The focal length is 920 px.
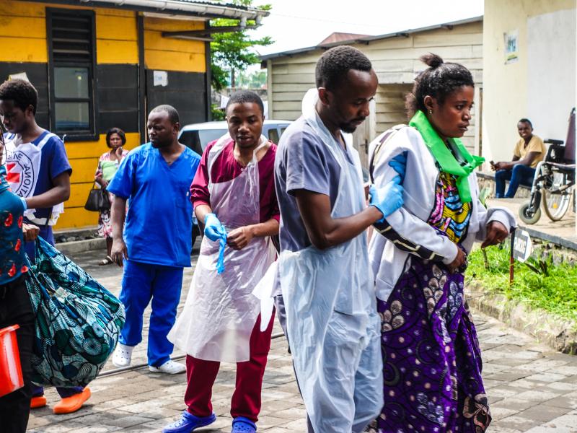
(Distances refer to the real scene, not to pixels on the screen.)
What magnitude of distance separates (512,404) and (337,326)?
229 centimetres

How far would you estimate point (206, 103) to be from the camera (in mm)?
16469

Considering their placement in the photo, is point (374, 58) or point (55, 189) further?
point (374, 58)

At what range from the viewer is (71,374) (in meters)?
4.15

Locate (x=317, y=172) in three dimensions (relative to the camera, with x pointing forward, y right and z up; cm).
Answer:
(347, 11, 17)

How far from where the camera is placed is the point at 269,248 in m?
4.98

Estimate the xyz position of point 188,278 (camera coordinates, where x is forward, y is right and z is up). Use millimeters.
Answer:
(10531, -1147, -708)

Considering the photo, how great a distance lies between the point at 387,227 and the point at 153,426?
2.13 metres

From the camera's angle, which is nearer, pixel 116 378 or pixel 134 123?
pixel 116 378

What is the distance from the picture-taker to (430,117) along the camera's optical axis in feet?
12.9

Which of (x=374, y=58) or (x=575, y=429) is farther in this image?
(x=374, y=58)

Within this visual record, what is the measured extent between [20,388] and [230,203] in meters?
1.54

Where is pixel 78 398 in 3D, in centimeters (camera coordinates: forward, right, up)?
(545, -124, -108)

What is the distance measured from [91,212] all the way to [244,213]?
9878mm

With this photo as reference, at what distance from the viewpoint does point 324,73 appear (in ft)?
11.6

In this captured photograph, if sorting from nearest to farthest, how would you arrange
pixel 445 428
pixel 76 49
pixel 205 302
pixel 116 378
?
pixel 445 428 → pixel 205 302 → pixel 116 378 → pixel 76 49

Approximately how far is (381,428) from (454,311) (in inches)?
22.8

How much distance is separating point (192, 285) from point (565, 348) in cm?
307

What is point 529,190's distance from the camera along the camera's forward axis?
13.3 m

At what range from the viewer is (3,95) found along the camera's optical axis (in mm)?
5320

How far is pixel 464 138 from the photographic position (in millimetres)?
20531

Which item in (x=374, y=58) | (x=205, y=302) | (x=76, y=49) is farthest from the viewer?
(x=374, y=58)

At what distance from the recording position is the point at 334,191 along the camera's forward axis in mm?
3572
